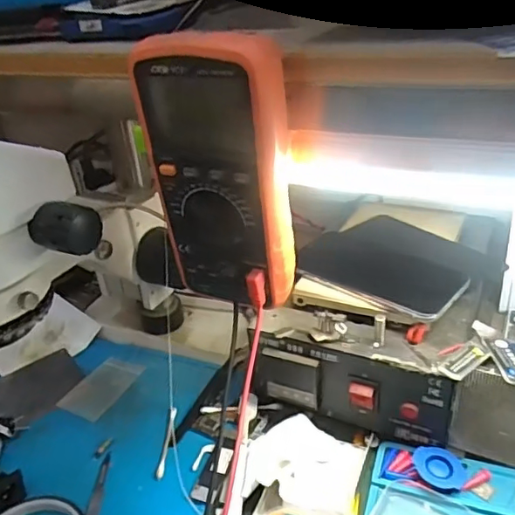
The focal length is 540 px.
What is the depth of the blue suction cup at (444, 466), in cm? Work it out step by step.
Opposite edges: (413, 452), (464, 484)
Actual size ~ 4.5 cm
Apparent size = sqrt((464 - 413)**2 + (484 - 452)**2) = 60 px
Distance = focal length * actual size / apparent size = 540 * 4.5 / 60 = 40.5 cm
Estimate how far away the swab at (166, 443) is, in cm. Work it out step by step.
Opposite edges: (174, 407), (158, 480)
Actual size ~ 6.3 cm
Apparent size = sqrt((174 - 158)**2 + (480 - 407)**2) = 75 px
Distance = focal length * actual size / apparent size = 540 * 6.3 / 75 = 45.4 cm
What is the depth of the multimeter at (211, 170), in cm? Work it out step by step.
Opposite edges: (199, 31), (227, 300)
Actual size ~ 17.6 cm
Apparent size = sqrt((227 - 199)**2 + (300 - 31)**2) = 270 px
Distance = focal length * actual size / apparent size = 540 * 17.6 / 270 = 35.2 cm
